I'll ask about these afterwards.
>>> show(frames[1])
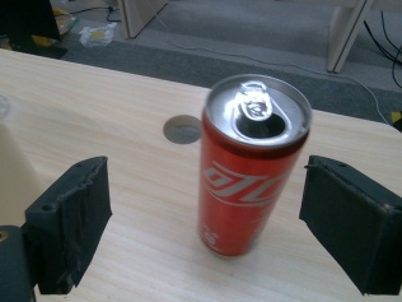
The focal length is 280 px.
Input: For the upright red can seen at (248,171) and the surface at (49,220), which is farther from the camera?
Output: The upright red can seen at (248,171).
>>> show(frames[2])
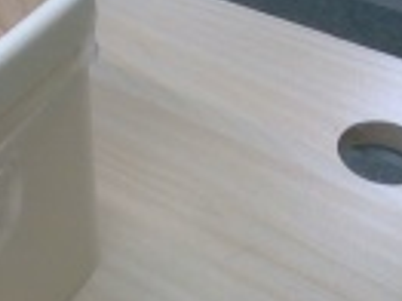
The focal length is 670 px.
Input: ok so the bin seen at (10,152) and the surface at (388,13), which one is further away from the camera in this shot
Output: The surface at (388,13).
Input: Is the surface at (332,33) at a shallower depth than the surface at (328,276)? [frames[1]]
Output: Nope.
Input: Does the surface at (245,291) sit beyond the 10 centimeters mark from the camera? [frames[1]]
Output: Yep.
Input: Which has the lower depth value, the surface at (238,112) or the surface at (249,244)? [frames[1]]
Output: The surface at (238,112).
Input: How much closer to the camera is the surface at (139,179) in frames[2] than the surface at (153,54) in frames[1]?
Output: 119.3 centimeters.
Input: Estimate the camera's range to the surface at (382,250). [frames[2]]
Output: Approximately 32.4 centimeters.
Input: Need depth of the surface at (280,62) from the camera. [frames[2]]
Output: Approximately 42.7 centimeters.
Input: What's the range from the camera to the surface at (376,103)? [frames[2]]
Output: Approximately 40.1 centimeters.
